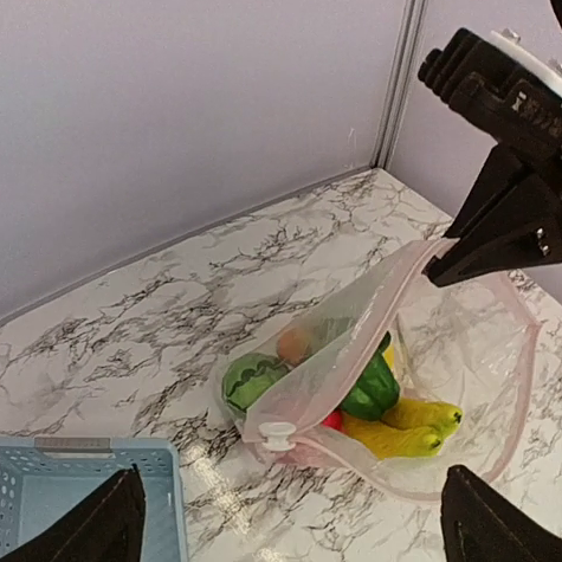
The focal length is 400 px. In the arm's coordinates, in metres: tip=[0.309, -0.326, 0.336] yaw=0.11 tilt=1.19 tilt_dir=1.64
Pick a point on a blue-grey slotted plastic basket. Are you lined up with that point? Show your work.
Blue-grey slotted plastic basket: pixel (32, 479)
Going straight down, the gripper lands: below the picture
Error right in the picture ~ -0.258 m
Error up in the picture ~ 0.059 m
Picture right, in the arm's axes = (cos(yaw), sin(yaw)) = (cos(0.11), sin(0.11)) = (0.994, 0.110)
Picture up, in the arm's axes = (-sin(yaw), cos(yaw)) = (-0.110, 0.994)
Move = error right * picture right + error up * picture up = -0.258 * (0.994, 0.110) + 0.059 * (-0.110, 0.994) = (-0.263, 0.030) m
New position = tip + move = (0.309, -0.326) + (-0.263, 0.030) = (0.046, -0.296) m
Length of the move = sqrt((-0.263)**2 + 0.030**2) = 0.265 m
Lined up (within 0.02 m)? 0.265 >= 0.02, so no
